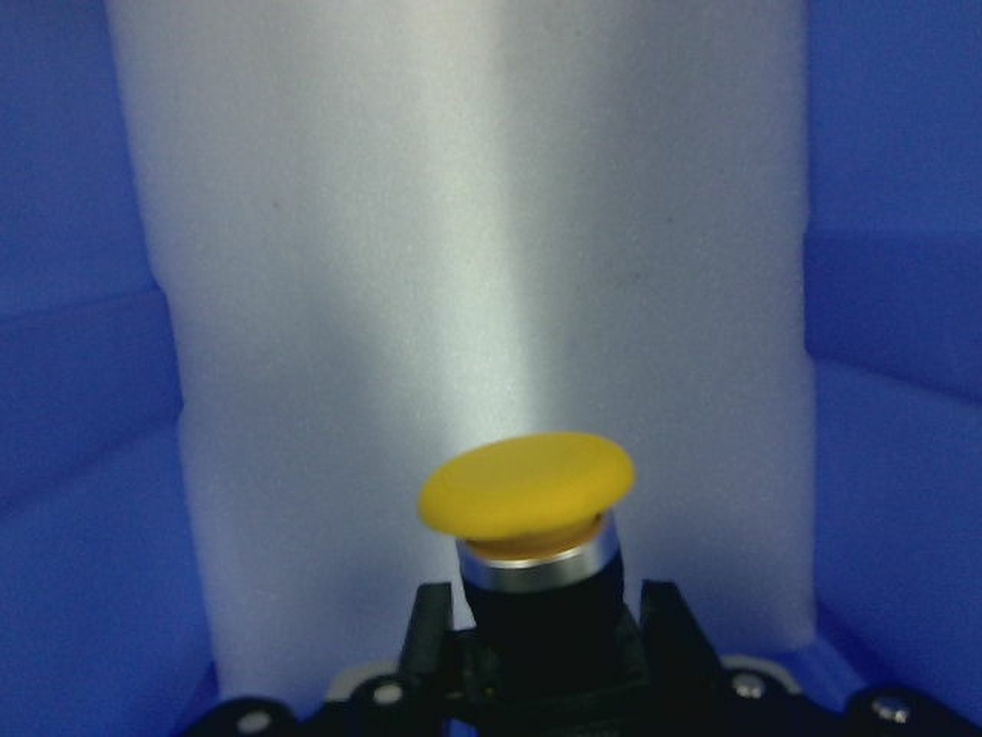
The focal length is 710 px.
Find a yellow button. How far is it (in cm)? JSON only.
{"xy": [530, 487], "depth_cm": 12.8}
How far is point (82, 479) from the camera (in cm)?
14.8
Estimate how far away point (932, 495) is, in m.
0.155
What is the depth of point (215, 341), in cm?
18.9
